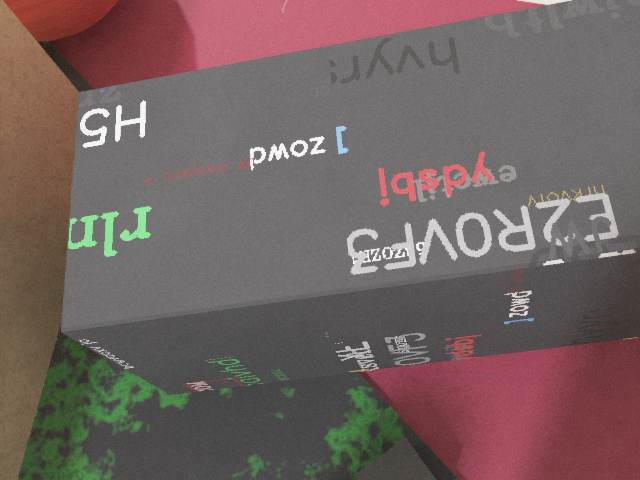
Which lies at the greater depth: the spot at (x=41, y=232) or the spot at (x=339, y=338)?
the spot at (x=41, y=232)
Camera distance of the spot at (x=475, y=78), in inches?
7.3 in
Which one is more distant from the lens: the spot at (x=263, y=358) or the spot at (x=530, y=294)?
the spot at (x=263, y=358)
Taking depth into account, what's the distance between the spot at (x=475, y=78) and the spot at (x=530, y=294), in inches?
2.2 in
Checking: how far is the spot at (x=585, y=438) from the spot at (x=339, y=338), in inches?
3.2 in
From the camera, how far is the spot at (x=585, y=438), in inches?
8.6 in
